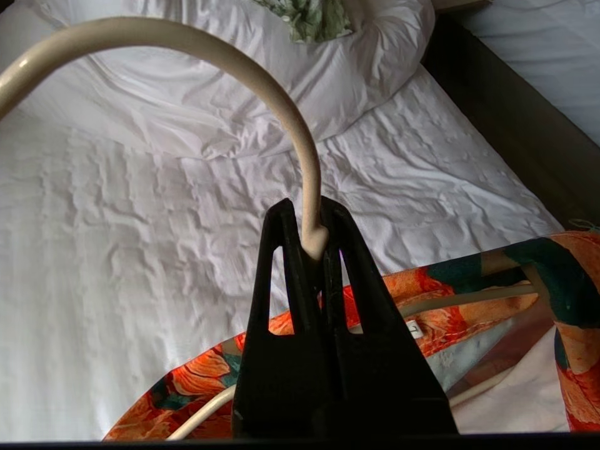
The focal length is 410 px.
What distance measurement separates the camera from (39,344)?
0.695 metres

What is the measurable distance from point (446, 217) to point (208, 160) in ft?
1.815

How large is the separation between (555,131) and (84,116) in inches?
62.43

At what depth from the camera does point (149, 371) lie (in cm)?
68.0

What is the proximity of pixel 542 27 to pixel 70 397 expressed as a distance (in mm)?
1768

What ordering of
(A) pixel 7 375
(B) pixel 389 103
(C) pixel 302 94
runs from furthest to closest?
(B) pixel 389 103 > (C) pixel 302 94 > (A) pixel 7 375

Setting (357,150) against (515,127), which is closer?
(357,150)

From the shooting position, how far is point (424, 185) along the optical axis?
3.021 ft

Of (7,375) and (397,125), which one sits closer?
(7,375)

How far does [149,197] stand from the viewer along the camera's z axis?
0.900 m

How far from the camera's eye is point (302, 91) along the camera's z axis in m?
0.908

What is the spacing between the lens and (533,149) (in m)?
1.684

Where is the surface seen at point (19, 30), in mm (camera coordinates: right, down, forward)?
(-680, -472, 931)

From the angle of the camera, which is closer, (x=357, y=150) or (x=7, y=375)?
(x=7, y=375)

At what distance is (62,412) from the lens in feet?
2.072

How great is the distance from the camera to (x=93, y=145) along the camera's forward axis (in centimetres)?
98.9

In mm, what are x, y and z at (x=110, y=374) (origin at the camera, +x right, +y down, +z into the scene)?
(-329, 257, 673)

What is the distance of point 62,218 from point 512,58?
1687mm

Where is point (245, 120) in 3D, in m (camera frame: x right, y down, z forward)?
(-0.128, -0.237, 0.921)

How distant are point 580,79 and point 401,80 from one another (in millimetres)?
723

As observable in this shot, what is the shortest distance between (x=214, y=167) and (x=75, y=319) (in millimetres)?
444

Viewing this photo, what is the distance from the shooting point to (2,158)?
95.9cm

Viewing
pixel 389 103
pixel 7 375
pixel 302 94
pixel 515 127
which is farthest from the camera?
pixel 515 127
